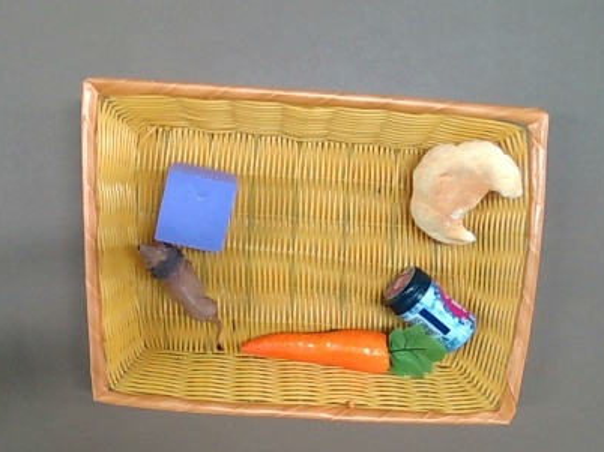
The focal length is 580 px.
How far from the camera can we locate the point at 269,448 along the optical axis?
579 millimetres

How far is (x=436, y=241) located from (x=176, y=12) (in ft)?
1.055

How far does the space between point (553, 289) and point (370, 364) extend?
20.2 centimetres

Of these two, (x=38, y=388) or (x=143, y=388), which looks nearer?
(x=143, y=388)

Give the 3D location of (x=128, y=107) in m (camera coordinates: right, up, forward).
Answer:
(-0.148, 0.101, 0.497)

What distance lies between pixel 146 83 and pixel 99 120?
50mm

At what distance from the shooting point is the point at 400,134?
1.743ft

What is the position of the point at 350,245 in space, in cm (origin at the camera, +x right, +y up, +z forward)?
(4.6, -2.0, 56.7)

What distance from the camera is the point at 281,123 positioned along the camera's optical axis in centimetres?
52.5

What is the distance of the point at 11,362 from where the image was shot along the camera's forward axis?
55.1 cm

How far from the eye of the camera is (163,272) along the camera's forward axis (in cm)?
49.1

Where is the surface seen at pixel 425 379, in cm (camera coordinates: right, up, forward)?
(12.1, -15.0, 56.7)

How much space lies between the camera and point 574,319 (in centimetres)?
59.6

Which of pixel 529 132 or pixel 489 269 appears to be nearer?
pixel 529 132

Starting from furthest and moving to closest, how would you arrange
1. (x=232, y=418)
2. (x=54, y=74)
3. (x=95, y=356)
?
(x=232, y=418) > (x=54, y=74) > (x=95, y=356)

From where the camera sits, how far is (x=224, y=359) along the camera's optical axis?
0.559 metres

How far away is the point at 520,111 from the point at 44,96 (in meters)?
0.422

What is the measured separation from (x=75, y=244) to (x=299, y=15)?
299mm

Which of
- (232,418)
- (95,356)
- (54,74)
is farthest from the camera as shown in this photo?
(232,418)

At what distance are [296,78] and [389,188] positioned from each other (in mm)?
135

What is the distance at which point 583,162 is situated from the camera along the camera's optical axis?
0.582 metres

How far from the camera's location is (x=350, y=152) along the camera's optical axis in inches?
21.94

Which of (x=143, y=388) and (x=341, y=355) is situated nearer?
(x=143, y=388)
